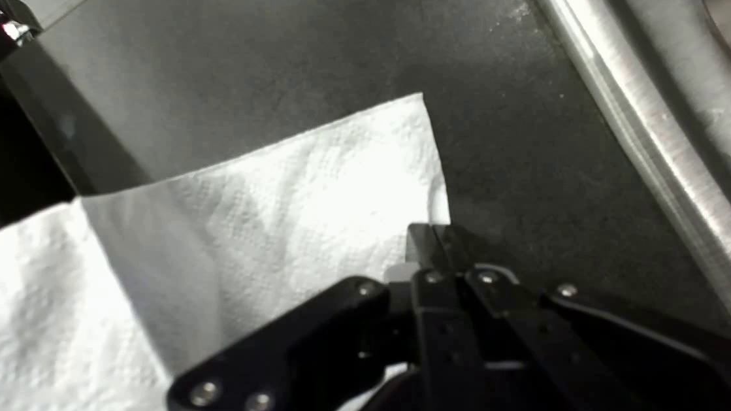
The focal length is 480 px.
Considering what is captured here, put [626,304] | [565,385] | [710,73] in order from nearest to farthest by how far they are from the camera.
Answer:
[565,385] → [626,304] → [710,73]

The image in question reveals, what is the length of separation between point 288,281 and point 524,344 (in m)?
0.100

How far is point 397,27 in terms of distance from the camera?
0.579ft

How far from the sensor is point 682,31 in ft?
0.547

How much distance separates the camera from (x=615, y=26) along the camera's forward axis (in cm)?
16.7

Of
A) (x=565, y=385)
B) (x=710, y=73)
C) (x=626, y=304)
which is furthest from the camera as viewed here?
(x=710, y=73)

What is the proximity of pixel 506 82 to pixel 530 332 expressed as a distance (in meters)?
0.104

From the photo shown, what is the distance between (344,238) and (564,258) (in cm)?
8.0

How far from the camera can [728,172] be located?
0.547 ft

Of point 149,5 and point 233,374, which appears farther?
point 149,5

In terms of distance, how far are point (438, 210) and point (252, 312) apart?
0.078 meters

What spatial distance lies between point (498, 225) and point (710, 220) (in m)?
0.070

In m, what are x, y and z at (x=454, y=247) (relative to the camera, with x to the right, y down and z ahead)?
(0.027, 0.013, 0.148)

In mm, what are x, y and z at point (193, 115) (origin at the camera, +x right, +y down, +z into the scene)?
(-67, -35, 185)

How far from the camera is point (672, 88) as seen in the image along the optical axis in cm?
16.7

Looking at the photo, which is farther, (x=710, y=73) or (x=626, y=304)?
(x=710, y=73)

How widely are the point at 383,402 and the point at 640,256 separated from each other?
0.128 m

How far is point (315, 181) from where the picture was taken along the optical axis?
0.177 meters

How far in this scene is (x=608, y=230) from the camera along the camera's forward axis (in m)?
0.174

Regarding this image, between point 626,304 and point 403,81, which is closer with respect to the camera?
point 626,304

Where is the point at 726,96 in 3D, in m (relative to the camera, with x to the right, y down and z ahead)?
(0.122, -0.037, 0.167)

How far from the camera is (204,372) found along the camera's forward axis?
8.9 cm

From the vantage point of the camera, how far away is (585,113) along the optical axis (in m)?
0.172
